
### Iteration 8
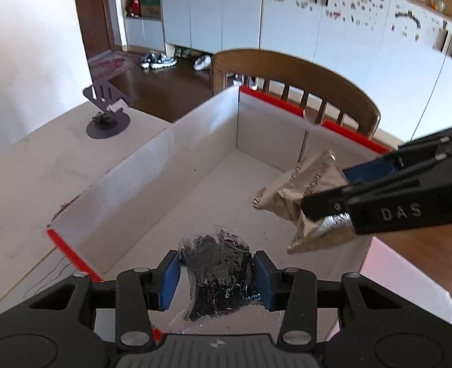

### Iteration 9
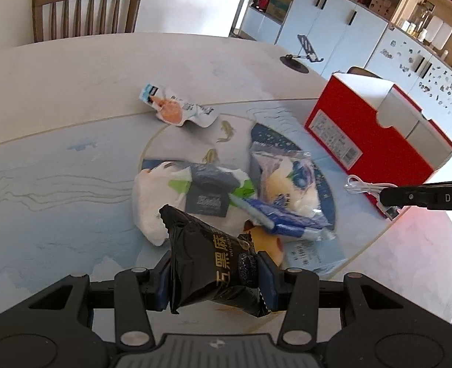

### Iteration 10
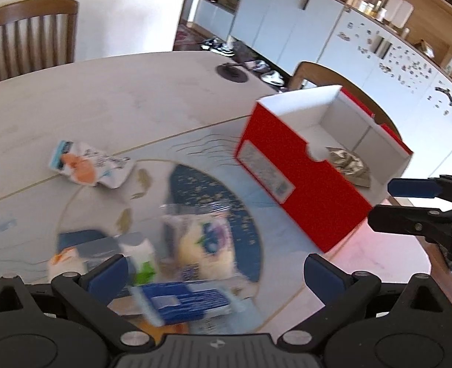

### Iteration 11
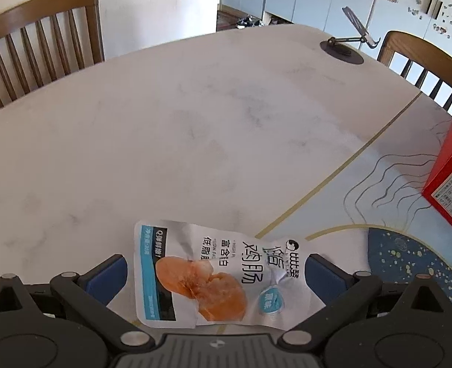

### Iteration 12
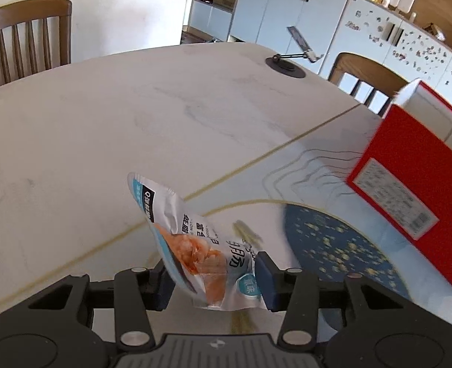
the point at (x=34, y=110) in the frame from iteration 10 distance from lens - 37.2 cm.
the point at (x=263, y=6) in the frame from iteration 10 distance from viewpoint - 210.9 cm.
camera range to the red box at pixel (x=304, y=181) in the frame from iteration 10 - 34.8 cm.
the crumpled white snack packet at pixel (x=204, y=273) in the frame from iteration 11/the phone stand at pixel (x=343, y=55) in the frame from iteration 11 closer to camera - The crumpled white snack packet.
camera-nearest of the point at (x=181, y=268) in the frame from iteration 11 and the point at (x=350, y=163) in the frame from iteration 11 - The point at (x=181, y=268) in the frame from iteration 11.
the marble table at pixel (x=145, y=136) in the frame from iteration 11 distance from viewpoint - 23.5 cm.
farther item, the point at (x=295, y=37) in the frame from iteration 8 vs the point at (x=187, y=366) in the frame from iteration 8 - The point at (x=295, y=37) in the frame from iteration 8.
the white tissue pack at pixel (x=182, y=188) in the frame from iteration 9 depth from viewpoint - 22.7 cm.
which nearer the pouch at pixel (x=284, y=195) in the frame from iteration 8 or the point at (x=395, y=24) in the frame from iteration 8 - The pouch at pixel (x=284, y=195) in the frame from iteration 8.
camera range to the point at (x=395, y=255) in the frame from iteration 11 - 18.6 cm.
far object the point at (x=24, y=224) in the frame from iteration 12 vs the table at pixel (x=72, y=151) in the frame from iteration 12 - The table at pixel (x=72, y=151) in the frame from iteration 12.
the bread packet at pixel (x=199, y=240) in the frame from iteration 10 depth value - 27.5 cm.
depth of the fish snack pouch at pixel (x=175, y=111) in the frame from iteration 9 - 35.7 cm.
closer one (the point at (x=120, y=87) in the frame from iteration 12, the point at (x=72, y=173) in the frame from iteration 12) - The point at (x=72, y=173) in the frame from iteration 12.
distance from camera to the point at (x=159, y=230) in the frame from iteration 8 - 31.2 cm.
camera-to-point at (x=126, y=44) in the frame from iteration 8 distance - 263.6 cm.
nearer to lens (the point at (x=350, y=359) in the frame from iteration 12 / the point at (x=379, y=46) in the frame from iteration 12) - The point at (x=350, y=359) in the frame from iteration 12.
